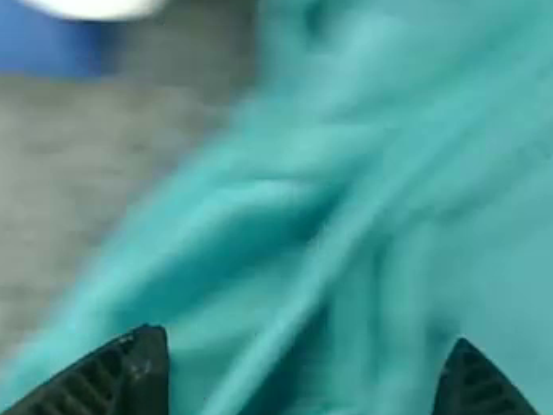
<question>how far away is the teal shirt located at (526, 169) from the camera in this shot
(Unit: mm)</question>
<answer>Looks like 127 mm.</answer>
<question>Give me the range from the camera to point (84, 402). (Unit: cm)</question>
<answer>10.5 cm, roughly.</answer>
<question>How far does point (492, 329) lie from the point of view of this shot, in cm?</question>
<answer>About 13.2 cm from the camera.</answer>
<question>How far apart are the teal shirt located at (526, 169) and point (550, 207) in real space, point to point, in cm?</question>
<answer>Estimated: 0.8 cm.</answer>
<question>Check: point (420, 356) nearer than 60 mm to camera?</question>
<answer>No</answer>
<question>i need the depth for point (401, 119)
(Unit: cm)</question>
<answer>Looks like 11.7 cm.</answer>
